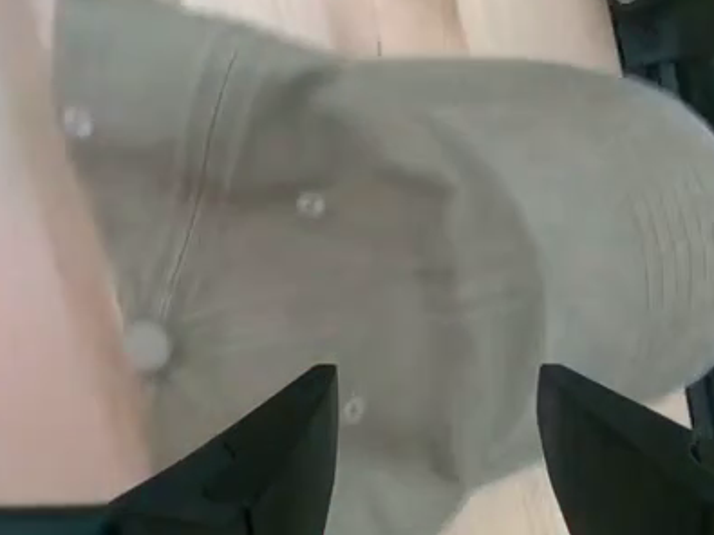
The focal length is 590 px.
How far is the point at (385, 217) from where the picture was taken (inches)? Answer in JSON. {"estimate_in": 6.9}
i need the depth for the point at (403, 215)
(Unit: inches) Answer in JSON. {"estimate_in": 6.8}
Checking: how far is the point at (561, 275) from the point at (385, 217) (inches)? Answer in JSON. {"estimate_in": 2.2}
Please determine how far apart the point at (403, 215) and the point at (333, 400) are. (Unit: inches) Answer in JSON. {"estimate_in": 3.5}
